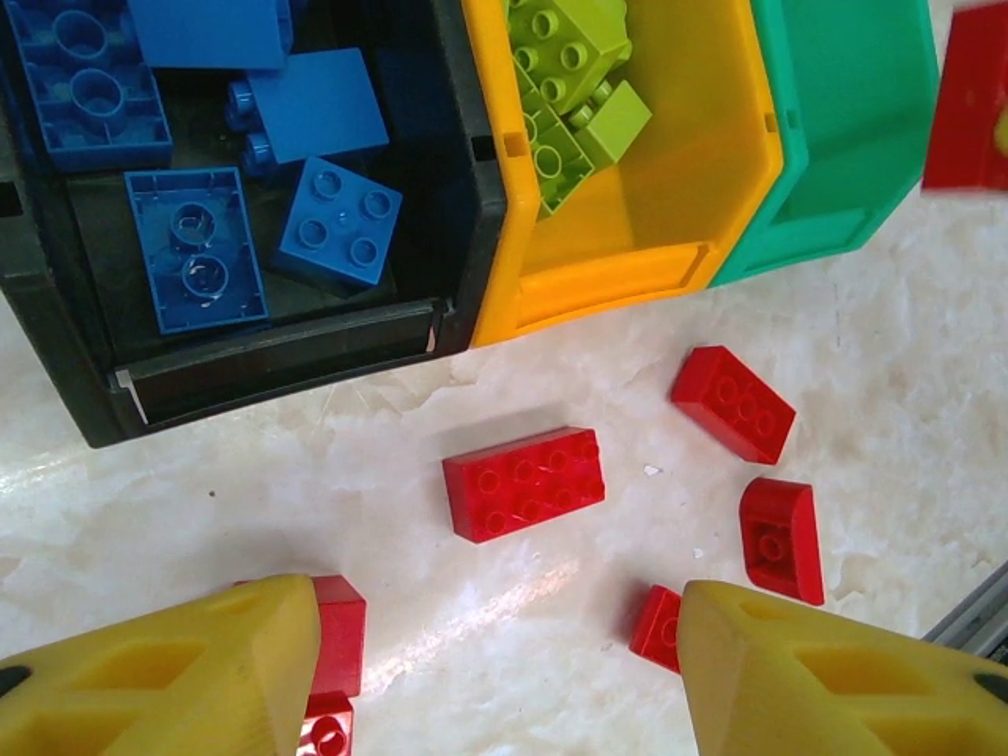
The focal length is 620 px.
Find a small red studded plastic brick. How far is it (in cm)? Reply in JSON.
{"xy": [778, 507], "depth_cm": 31.3}
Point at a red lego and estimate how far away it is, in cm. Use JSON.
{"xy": [512, 487], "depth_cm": 24.5}
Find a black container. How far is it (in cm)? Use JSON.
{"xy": [131, 381], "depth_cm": 16.1}
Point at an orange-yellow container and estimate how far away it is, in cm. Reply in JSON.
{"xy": [652, 227], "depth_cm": 28.2}
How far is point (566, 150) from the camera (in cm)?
25.3
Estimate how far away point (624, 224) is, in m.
0.29
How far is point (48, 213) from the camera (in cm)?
14.7
